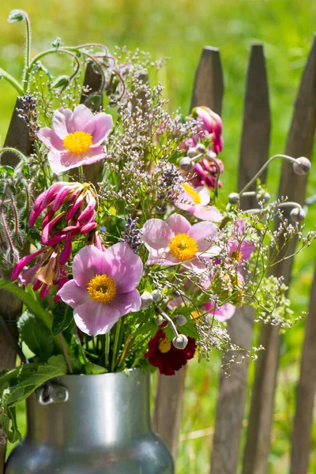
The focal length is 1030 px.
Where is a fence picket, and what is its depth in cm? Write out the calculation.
Location: (246, 313)
Endpoints: (227, 471), (258, 44)
Size in pixels = sqrt((258 - 227)^2 + (471 - 44)^2) = 428 px
Real size ≈ 43.7 cm
Distance from the camera = focal length * real size / size in pixels = 1030 * 43.7 / 428 = 105.2 cm
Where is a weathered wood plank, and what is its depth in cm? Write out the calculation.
Location: (176, 385)
Endpoints: (173, 454), (211, 50)
Size in pixels = sqrt((211 - 173)^2 + (454 - 50)^2) = 406 px
Real size ≈ 42.2 cm
Distance from the camera = focal length * real size / size in pixels = 1030 * 42.2 / 406 = 107.1 cm
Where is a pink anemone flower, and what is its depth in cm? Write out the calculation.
Location: (103, 287)
Endpoints: (81, 330), (125, 242)
Size in pixels = sqrt((125 - 81)^2 + (330 - 242)^2) = 98 px
Real size ≈ 6.8 cm
Distance from the camera = focal length * real size / size in pixels = 1030 * 6.8 / 98 = 71.5 cm
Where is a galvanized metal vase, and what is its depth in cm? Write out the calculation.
Location: (91, 429)
Endpoints: (26, 435), (149, 424)
Size in pixels = sqrt((149 - 26)^2 + (435 - 424)^2) = 123 px
Real size ≈ 9.5 cm
Distance from the camera = focal length * real size / size in pixels = 1030 * 9.5 / 123 = 79.6 cm
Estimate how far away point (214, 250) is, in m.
0.740
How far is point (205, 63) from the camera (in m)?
1.008
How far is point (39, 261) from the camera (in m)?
0.716
